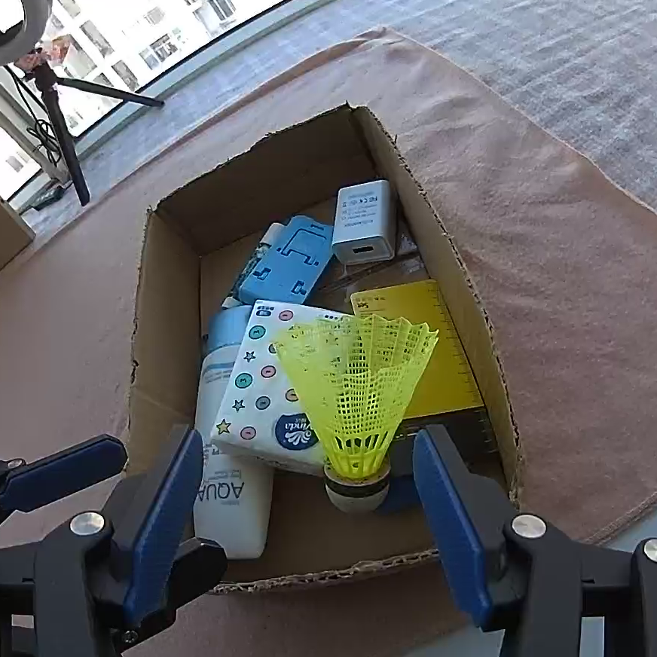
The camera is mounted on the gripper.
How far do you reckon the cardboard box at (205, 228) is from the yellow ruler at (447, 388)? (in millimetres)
I get 214 mm.

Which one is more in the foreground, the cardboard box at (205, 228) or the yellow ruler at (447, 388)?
Looks like the yellow ruler.

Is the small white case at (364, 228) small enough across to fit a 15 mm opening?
no

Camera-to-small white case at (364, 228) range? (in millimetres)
Looks like 262 mm.

